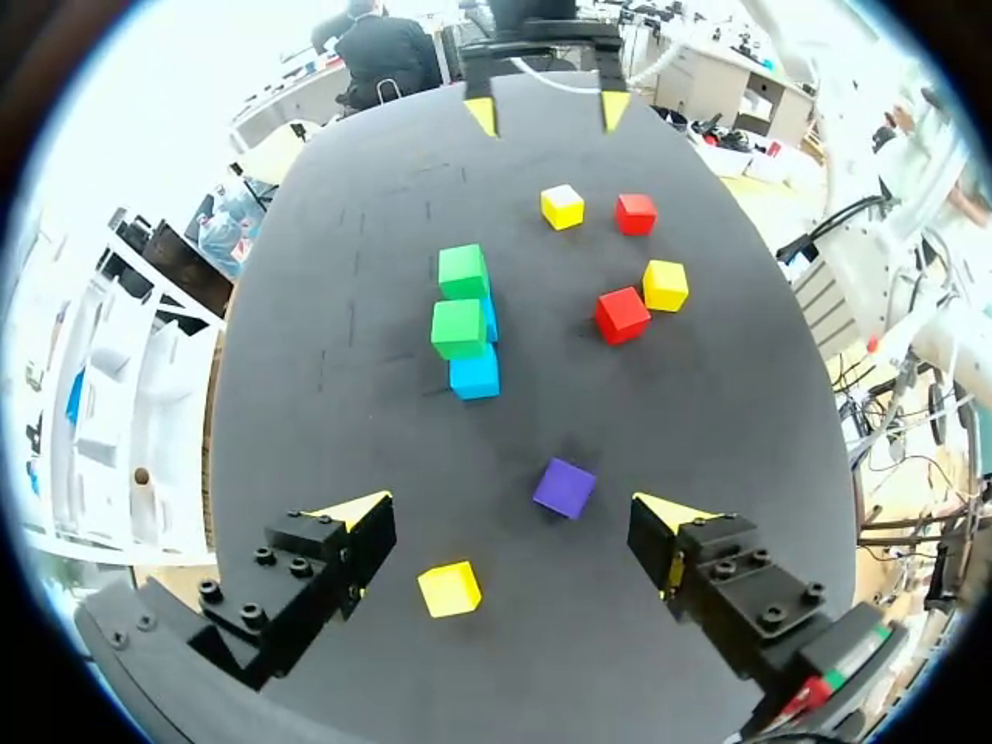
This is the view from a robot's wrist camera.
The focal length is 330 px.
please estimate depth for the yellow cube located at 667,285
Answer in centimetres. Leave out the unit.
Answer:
23
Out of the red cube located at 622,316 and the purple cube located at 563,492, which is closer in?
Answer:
purple cube
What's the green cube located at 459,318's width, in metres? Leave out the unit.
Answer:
0.03
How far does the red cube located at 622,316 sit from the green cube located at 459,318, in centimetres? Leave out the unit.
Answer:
12
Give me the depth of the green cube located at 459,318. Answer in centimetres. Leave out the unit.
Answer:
20
